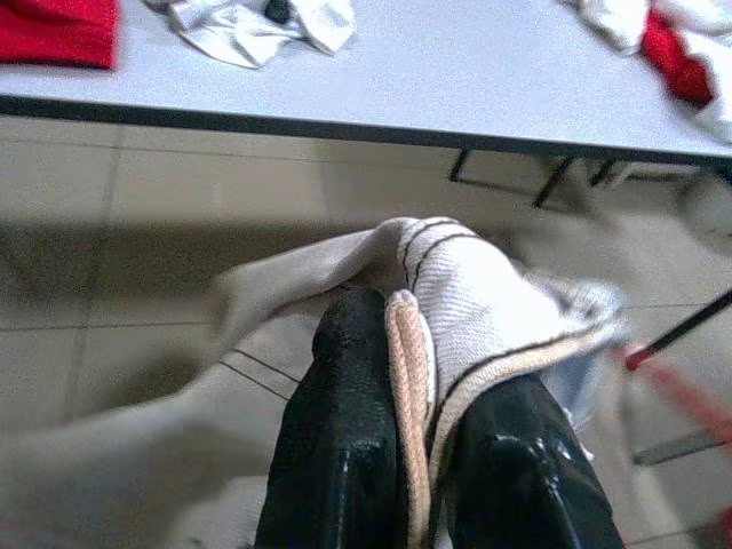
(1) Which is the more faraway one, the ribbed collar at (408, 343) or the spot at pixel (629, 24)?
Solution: spot at pixel (629, 24)
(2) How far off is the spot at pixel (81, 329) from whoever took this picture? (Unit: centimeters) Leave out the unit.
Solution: 89.0
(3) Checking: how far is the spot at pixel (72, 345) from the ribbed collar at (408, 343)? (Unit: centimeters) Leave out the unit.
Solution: 99.3
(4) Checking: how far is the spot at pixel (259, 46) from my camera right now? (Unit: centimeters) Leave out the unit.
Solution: 34.8
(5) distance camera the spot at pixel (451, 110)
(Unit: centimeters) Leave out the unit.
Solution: 37.5
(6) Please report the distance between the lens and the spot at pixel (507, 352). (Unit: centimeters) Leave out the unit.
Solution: 6.3
